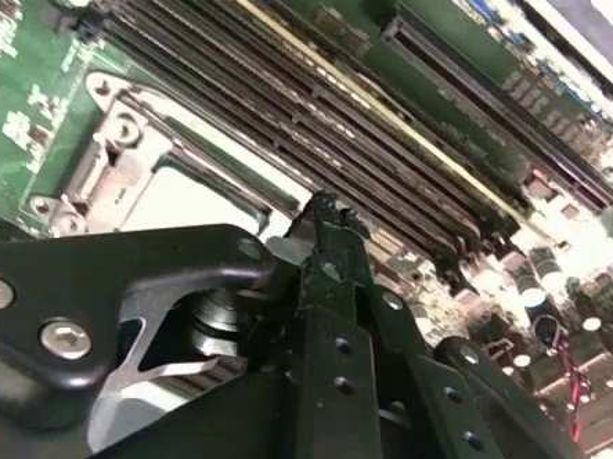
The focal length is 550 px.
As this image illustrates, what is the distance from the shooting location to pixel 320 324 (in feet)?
0.306

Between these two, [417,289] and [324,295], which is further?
[417,289]

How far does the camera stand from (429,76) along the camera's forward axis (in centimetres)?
15.4

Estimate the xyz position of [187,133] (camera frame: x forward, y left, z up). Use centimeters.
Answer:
(17.6, 3.8, 3.0)

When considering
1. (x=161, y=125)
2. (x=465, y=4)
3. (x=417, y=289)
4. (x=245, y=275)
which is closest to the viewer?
(x=245, y=275)

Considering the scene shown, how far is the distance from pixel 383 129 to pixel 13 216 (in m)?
0.139

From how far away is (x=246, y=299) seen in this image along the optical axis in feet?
0.352

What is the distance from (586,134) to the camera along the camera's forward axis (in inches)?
6.67

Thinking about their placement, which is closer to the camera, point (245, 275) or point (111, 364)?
point (111, 364)

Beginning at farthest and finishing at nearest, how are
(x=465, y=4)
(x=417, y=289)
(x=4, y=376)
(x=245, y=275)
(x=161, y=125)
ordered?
1. (x=417, y=289)
2. (x=161, y=125)
3. (x=465, y=4)
4. (x=245, y=275)
5. (x=4, y=376)

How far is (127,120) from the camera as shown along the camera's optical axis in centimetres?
16.8

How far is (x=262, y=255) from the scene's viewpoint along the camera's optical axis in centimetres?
11.1

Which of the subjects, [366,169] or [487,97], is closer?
[487,97]

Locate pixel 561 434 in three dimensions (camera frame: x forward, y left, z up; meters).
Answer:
(0.100, -0.047, -0.038)

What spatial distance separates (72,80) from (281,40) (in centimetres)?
6.7

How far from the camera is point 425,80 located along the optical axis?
0.537 ft

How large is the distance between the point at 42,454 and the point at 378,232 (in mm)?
146

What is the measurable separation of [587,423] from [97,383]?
19.9 centimetres

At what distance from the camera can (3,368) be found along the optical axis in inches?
2.47

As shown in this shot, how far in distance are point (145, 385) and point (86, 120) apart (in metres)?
0.128

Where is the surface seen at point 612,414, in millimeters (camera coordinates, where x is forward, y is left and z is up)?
(200, -113, -68)

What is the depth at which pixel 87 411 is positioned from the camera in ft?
0.228
